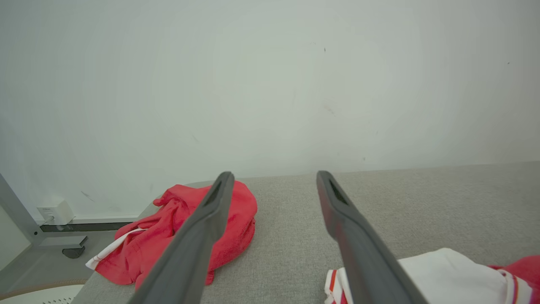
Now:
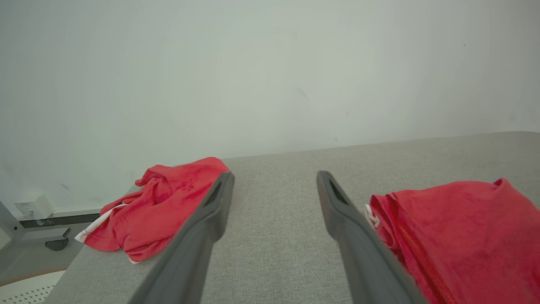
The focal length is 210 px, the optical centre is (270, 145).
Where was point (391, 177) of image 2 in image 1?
[443, 215]
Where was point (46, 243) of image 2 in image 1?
[63, 250]
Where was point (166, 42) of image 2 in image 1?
[192, 55]
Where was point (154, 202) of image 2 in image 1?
[172, 230]
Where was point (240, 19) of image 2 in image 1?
[268, 33]
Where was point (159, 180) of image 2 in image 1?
[179, 203]
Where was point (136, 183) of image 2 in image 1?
[155, 203]
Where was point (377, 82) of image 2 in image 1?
[412, 99]
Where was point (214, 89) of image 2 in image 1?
[237, 103]
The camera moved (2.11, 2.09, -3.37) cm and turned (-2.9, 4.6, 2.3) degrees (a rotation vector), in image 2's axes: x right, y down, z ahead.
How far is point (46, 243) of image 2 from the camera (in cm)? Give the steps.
In image 1: (63, 250)
Lens distortion: too large to triangulate
Depth by eye ≈ 68.0 cm
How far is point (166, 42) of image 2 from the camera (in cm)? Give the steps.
In image 1: (192, 55)
Lens distortion: small
Corrected for the turn = (192, 55) rotated by (2.9, -4.6, -2.3) degrees = (166, 42)
Disparity in x = 166 − 166 = 0 px, too small to triangulate
Depth by eye ≈ 57.0 cm
